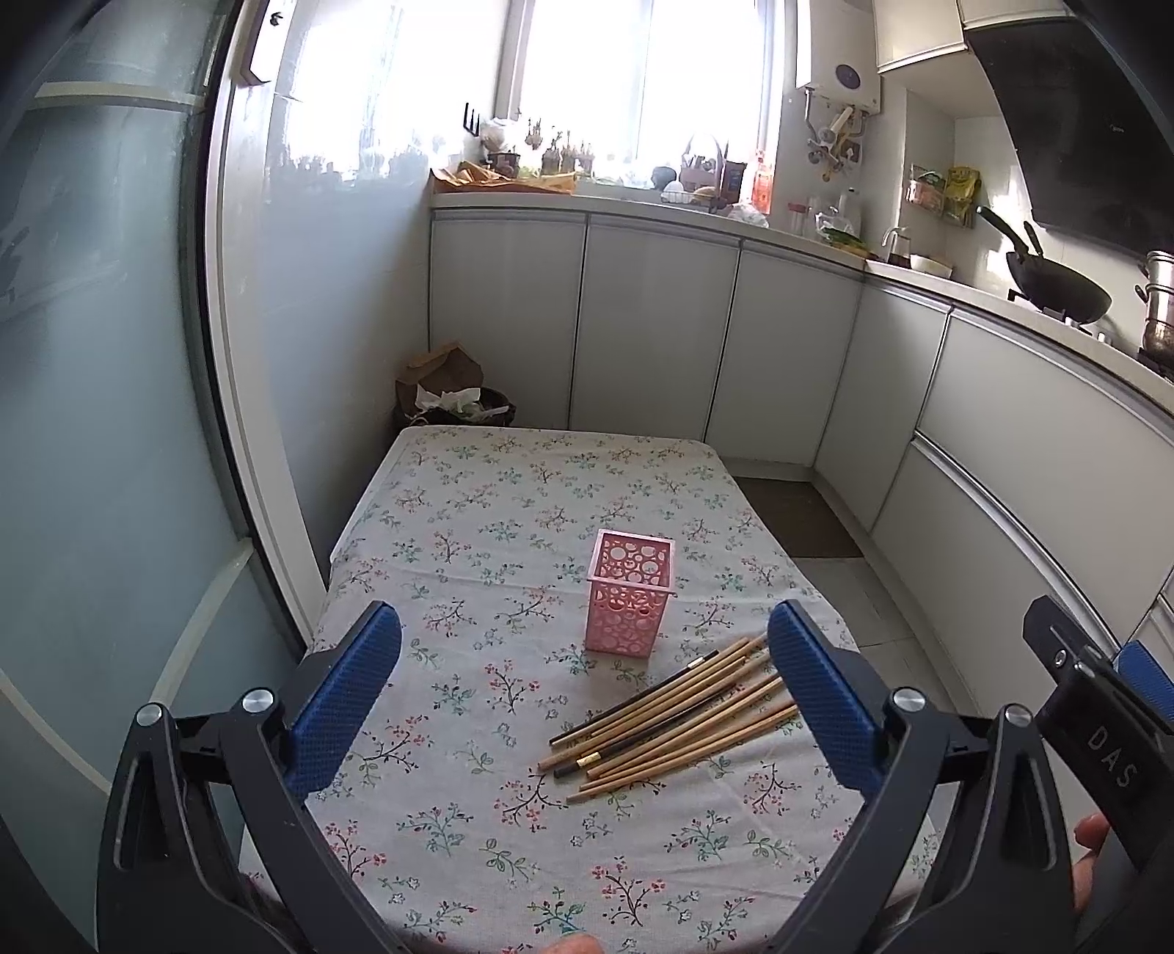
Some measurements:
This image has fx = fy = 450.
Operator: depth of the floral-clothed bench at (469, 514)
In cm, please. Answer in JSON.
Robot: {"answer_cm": 59.7}
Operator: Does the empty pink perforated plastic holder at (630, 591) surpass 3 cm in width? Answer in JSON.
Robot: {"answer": true}
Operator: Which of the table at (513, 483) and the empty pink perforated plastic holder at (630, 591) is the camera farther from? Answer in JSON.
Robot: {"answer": "table"}
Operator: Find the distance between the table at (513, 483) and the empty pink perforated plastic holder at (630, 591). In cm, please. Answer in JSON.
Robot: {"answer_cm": 34.1}
